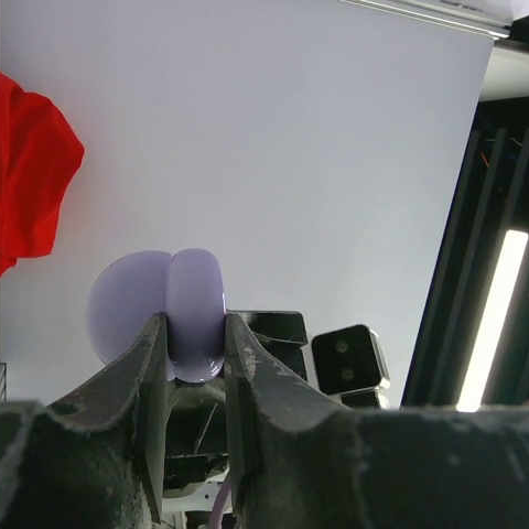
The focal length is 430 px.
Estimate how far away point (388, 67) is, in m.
0.82
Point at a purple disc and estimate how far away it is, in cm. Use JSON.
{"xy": [194, 283], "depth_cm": 14.0}
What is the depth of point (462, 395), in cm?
210.5
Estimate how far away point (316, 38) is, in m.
0.77
